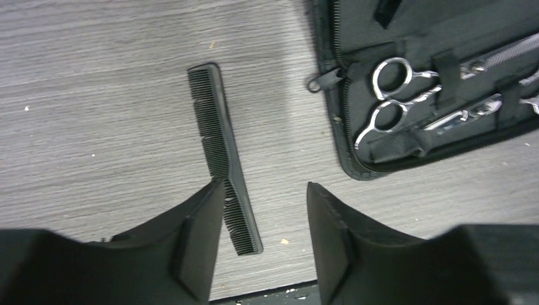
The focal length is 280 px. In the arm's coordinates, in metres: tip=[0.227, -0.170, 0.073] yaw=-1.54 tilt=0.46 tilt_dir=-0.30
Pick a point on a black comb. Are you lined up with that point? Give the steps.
Black comb: pixel (216, 131)
Going straight down, the gripper lands at: (251, 143)
Gap right in the image ≈ -0.025 m
Gap up in the image ≈ 0.012 m
Image right, in the arm's axes = (cos(yaw), sin(yaw)) = (cos(-1.54), sin(-1.54)) = (0.031, -1.000)
Image up, in the arm's axes = (-sin(yaw), cos(yaw)) = (1.000, 0.031)
Move = gap right · image right + gap up · image up = -0.025 · (0.031, -1.000) + 0.012 · (1.000, 0.031) = (0.011, 0.025) m
Target = tip + move = (0.227, -0.170) + (0.011, 0.025) = (0.238, -0.145) m
Distance to move = √(0.011² + 0.025²) = 0.027 m
Lined up (within 0.02 m)? 0.027 ≥ 0.02, so no
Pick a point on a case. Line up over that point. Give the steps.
Case: pixel (436, 33)
Going straight down, the gripper lands at: (251, 143)
Gap right in the image ≈ 0.123 m
Gap up in the image ≈ 0.077 m
Image right, in the arm's axes = (cos(yaw), sin(yaw)) = (cos(-1.54), sin(-1.54)) = (0.031, -1.000)
Image up, in the arm's axes = (-sin(yaw), cos(yaw)) = (1.000, 0.031)
Move = gap right · image right + gap up · image up = 0.123 · (0.031, -1.000) + 0.077 · (1.000, 0.031) = (0.081, -0.121) m
Target = tip + move = (0.227, -0.170) + (0.081, -0.121) = (0.308, -0.291) m
Distance to move = √(0.081² + (-0.121)²) = 0.146 m
Lined up before moving (within 0.02 m)? 0.146 ≥ 0.02, so no
